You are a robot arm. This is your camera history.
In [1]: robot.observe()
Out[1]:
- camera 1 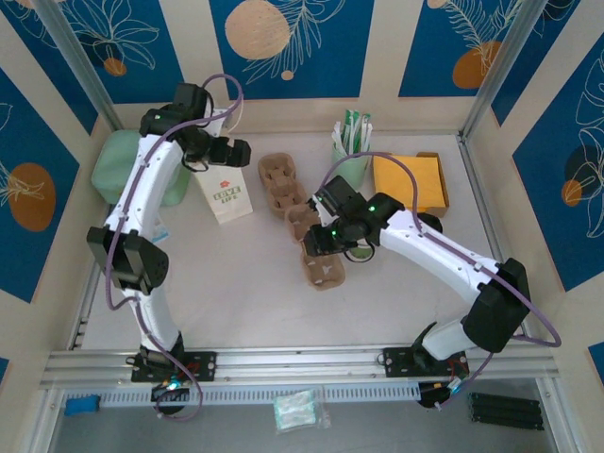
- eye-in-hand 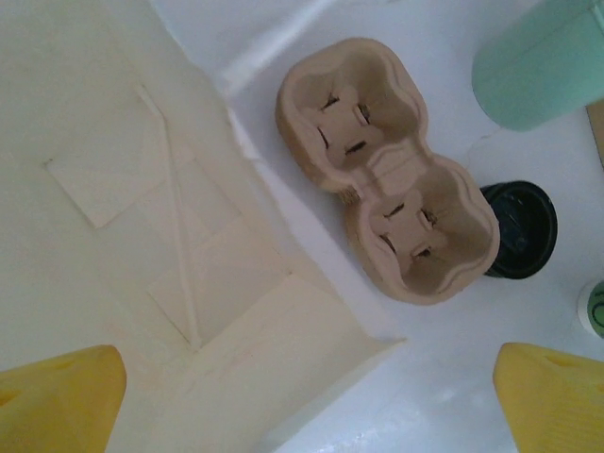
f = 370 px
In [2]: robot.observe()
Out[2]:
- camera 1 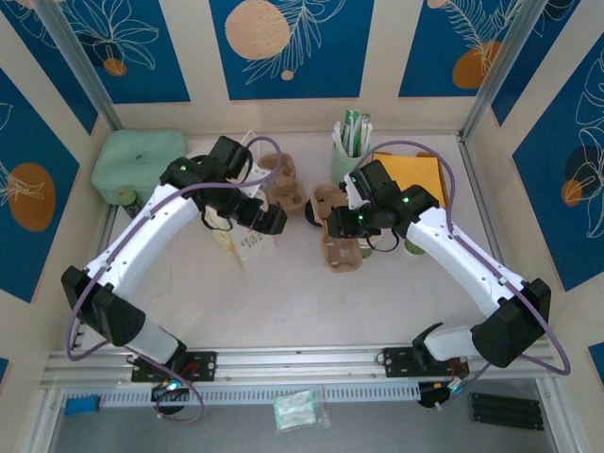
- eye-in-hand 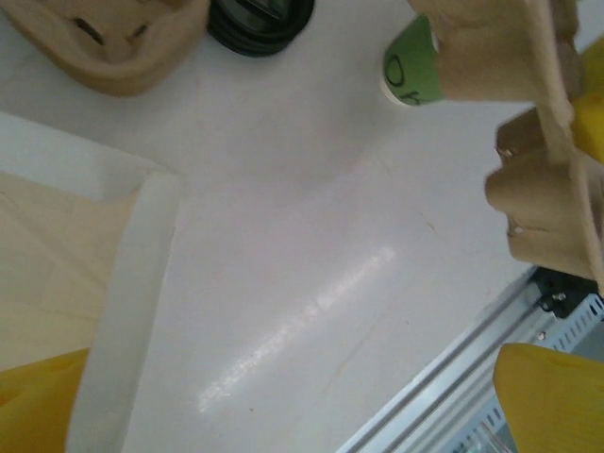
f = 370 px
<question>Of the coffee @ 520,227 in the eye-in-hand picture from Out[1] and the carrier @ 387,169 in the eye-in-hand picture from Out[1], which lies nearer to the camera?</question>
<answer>The carrier.</answer>
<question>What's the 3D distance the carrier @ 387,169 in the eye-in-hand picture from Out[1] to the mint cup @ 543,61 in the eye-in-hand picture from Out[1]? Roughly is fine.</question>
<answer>17 centimeters.</answer>
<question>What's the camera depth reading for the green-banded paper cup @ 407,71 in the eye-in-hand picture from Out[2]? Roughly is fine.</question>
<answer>30 centimeters.</answer>
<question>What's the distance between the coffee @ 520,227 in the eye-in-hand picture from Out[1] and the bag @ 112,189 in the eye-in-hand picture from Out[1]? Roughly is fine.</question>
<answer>38 centimeters.</answer>
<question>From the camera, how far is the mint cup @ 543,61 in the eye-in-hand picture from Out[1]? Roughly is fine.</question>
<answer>31 centimeters.</answer>
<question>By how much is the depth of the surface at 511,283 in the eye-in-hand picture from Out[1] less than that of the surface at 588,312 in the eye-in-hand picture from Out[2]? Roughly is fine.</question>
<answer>8 centimeters.</answer>
